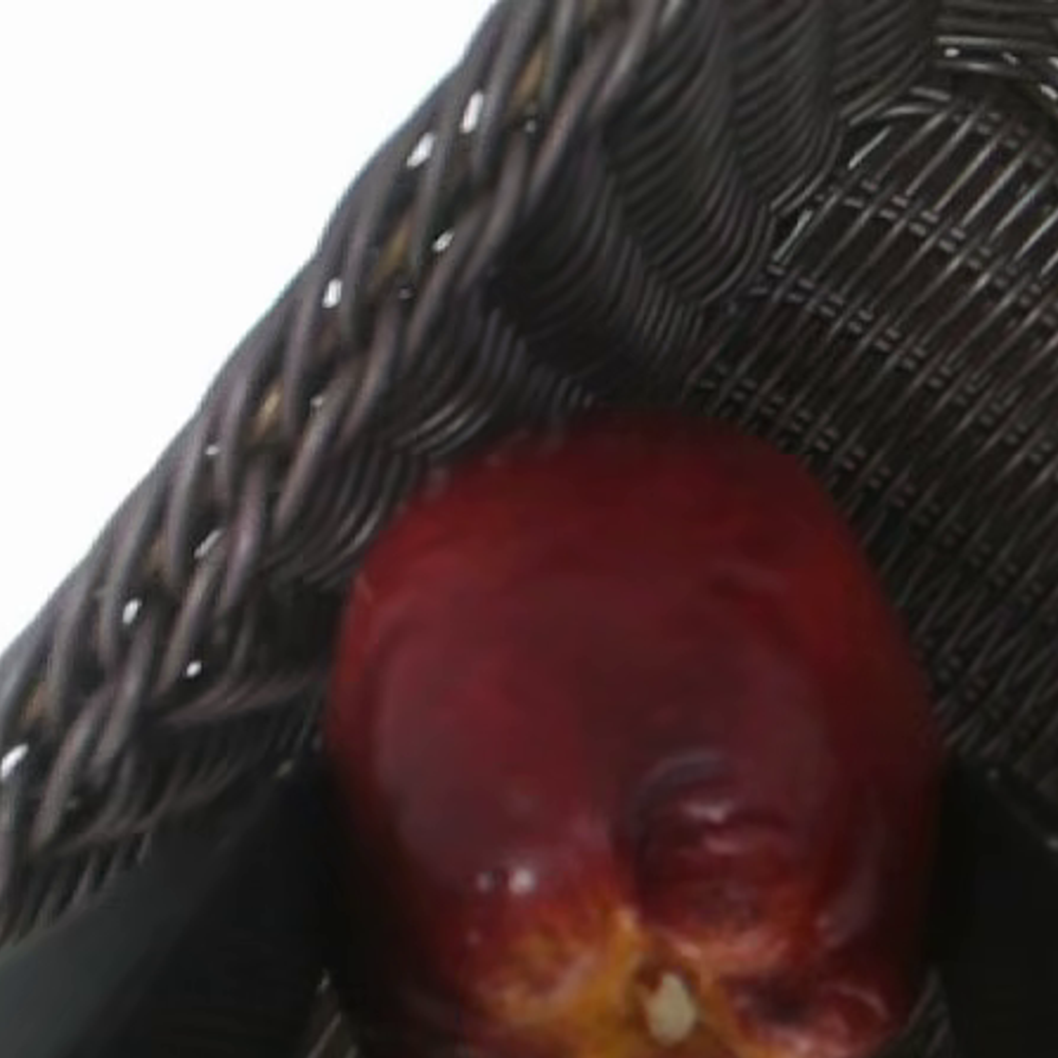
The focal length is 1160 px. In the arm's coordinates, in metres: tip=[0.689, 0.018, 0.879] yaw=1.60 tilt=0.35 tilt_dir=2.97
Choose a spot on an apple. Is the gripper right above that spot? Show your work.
Apple: pixel (630, 734)
Where the gripper would land: (628, 836)
Offset right in the image ≈ -0.003 m
Offset up in the image ≈ 0.015 m
Image right, in the arm's axes = (cos(yaw), sin(yaw)) = (cos(1.60), sin(1.60)) = (-0.029, 1.000)
Image up, in the arm's axes = (-sin(yaw), cos(yaw)) = (-1.000, -0.029)
Move = offset right * image right + offset up * image up = -0.003 * (-0.029, 1.000) + 0.015 * (-1.000, -0.029) = (-0.015, -0.003) m
Goal = tip + move = (0.689, 0.018) + (-0.015, -0.003) = (0.674, 0.015) m
Length of the move = sqrt((-0.015)^2 + (-0.003)^2) = 0.015 m
Lined up (within 0.02 m)? 0.015 < 0.02, so yes
